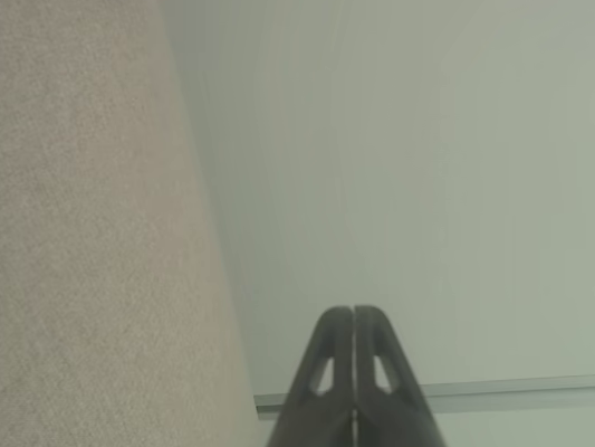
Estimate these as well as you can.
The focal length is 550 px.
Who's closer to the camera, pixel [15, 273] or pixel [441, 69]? pixel [15, 273]
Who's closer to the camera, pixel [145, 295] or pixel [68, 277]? pixel [68, 277]
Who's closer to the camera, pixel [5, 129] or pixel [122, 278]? pixel [5, 129]
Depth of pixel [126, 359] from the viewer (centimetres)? 28.4
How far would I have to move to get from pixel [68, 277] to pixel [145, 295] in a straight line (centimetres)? 7.2
